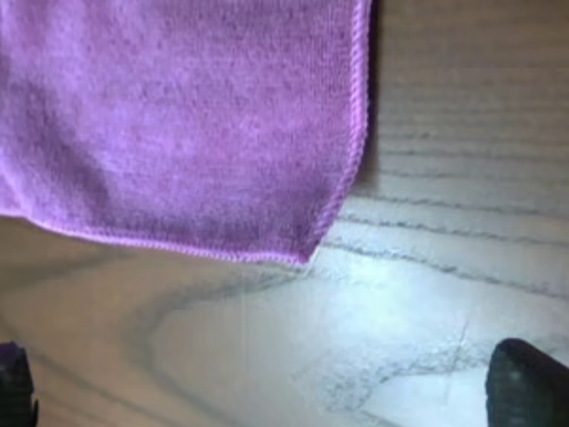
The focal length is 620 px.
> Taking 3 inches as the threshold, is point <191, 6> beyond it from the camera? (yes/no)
Yes
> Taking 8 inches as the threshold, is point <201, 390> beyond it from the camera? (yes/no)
Yes
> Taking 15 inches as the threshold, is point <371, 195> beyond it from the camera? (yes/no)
No
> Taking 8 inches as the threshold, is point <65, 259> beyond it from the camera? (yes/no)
Yes
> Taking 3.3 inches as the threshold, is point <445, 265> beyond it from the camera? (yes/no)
Yes
